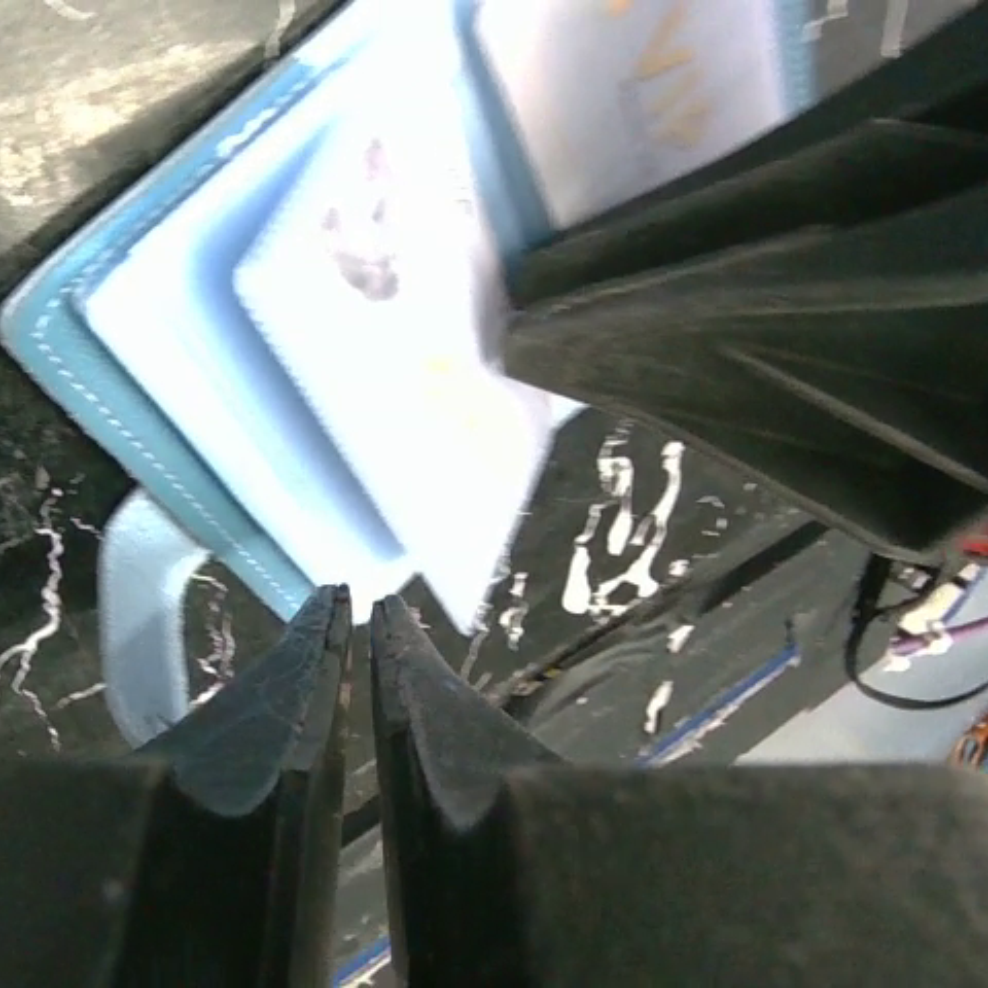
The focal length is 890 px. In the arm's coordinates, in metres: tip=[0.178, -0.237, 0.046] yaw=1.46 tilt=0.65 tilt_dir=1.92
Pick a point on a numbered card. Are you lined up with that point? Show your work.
Numbered card: at (645, 83)
Where the gripper would land if lowered vertically: (284, 536)
Error right in the image ≈ 0.076 m
Error up in the image ≈ 0.072 m
Image right, in the arm's axes = (cos(yaw), sin(yaw)) = (cos(1.46), sin(1.46)) = (0.111, 0.994)
Image up, in the arm's axes = (-sin(yaw), cos(yaw)) = (-0.994, 0.111)
Move = error right × image right + error up × image up = 0.076 × (0.111, 0.994) + 0.072 × (-0.994, 0.111) = (-0.063, 0.084) m
New position = tip + move = (0.178, -0.237) + (-0.063, 0.084) = (0.115, -0.153) m
Distance to move = √((-0.063)² + 0.084²) = 0.105 m
Lined up (within 0.02 m)? 0.105 ≥ 0.02, so no
